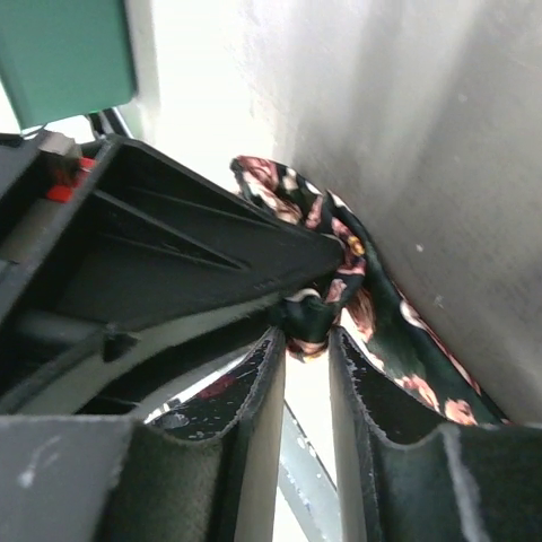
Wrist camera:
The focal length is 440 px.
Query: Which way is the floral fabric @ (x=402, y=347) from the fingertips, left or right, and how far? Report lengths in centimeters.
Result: right 3.1
